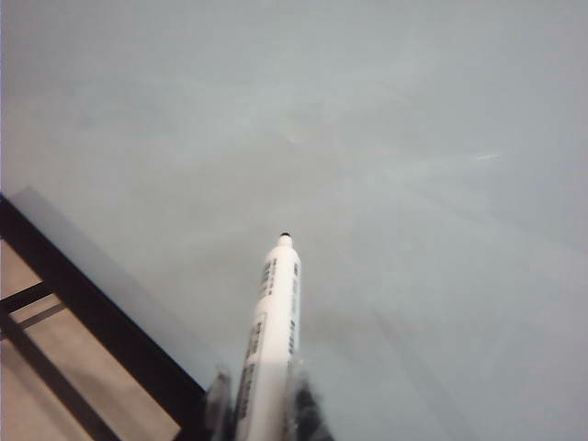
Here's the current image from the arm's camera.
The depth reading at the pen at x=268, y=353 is 11.6 centimeters.
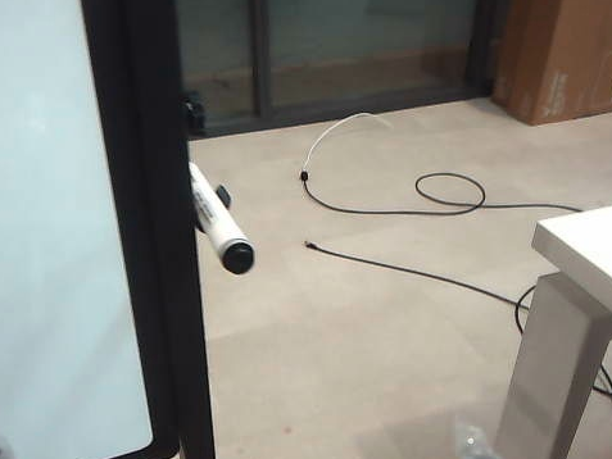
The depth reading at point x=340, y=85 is 254.6 centimeters.
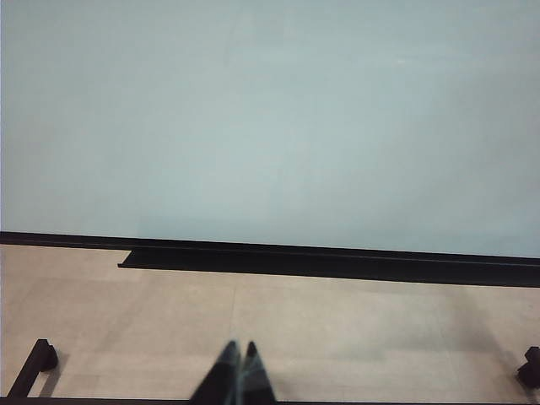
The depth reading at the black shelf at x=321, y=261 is 62.6 centimeters.
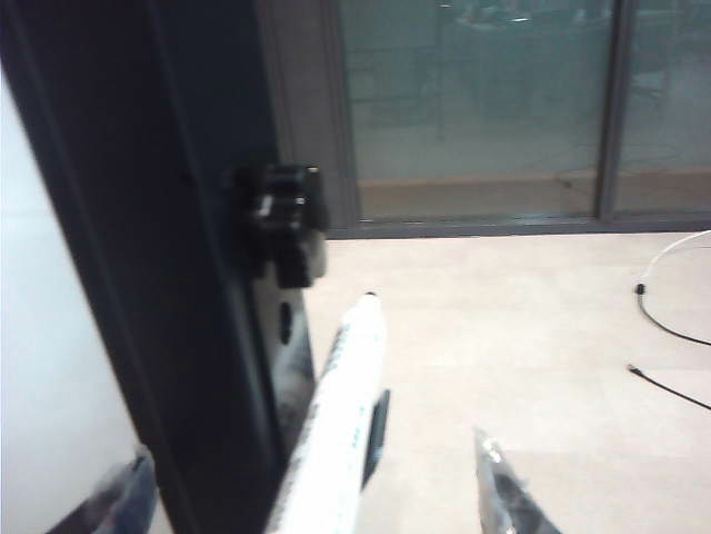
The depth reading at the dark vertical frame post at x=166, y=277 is 8.1 centimeters.
